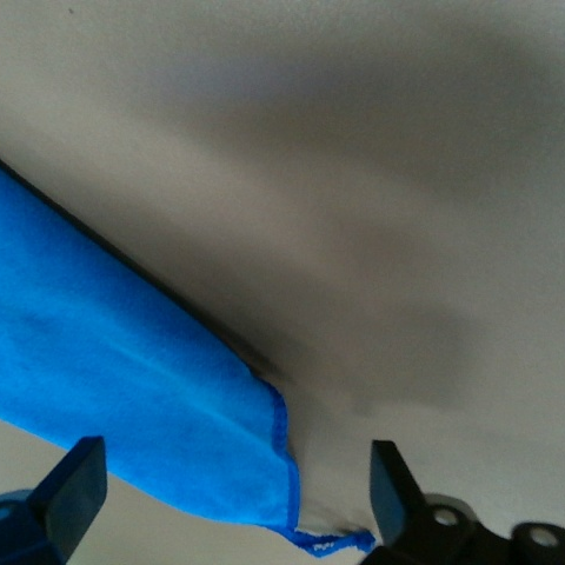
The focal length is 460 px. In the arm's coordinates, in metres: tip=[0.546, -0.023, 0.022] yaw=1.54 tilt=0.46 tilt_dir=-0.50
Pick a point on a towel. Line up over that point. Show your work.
Towel: at (71, 341)
Where the gripper would land: (250, 425)
Offset right in the image ≈ -0.073 m
Offset up in the image ≈ 0.026 m
Image right, in the arm's axes = (cos(yaw), sin(yaw)) = (cos(1.54), sin(1.54)) = (0.031, 1.000)
Image up, in the arm's axes = (-sin(yaw), cos(yaw)) = (-1.000, 0.031)
Move = offset right · image right + offset up · image up = -0.073 · (0.031, 1.000) + 0.026 · (-1.000, 0.031) = (-0.028, -0.072) m
Target = tip + move = (0.546, -0.023) + (-0.028, -0.072) = (0.518, -0.095) m
Distance to move = √((-0.028)² + (-0.072)²) = 0.077 m
Lined up before the move (within 0.02 m)? 0.077 ≥ 0.02, so no
